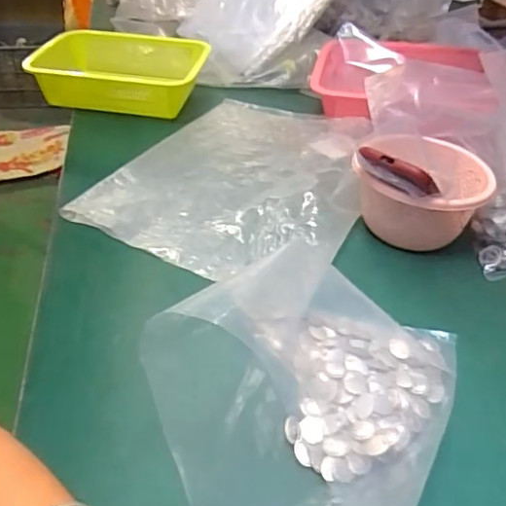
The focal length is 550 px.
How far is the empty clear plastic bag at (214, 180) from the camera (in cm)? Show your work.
Edges: (60, 209), (336, 253)
True span ≈ 36.7 cm
Span in the image = √((336 − 60)² + (253 − 209)²) = 279 px
Depth = focal length × true span / span in the image = 550 × 36.7 / 279 = 72.3 cm
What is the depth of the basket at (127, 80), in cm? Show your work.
Edges: (22, 61), (196, 81)
True span ≈ 29.1 cm
Span in the image = √((196 − 22)² + (81 − 61)²) = 175 px
Depth = focal length × true span / span in the image = 550 × 29.1 / 175 = 91.5 cm
